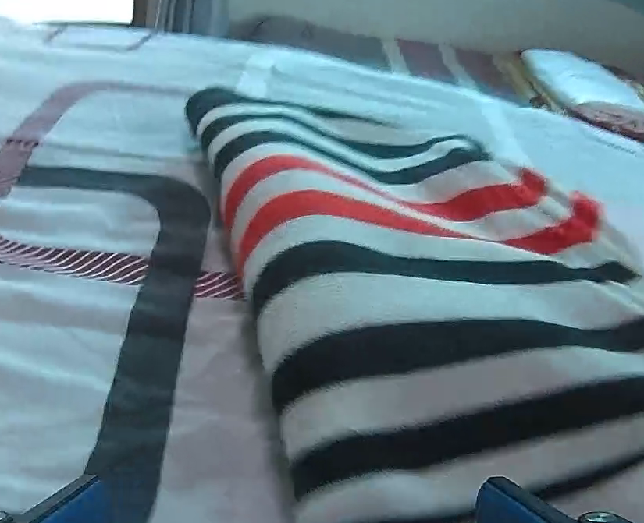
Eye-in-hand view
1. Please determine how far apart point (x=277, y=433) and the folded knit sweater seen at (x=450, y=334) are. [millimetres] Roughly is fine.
about 73 millimeters
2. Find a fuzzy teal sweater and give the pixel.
not in this picture
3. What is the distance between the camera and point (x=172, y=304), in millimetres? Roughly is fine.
about 247 millimeters
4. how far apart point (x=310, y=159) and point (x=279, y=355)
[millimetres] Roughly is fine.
about 123 millimeters
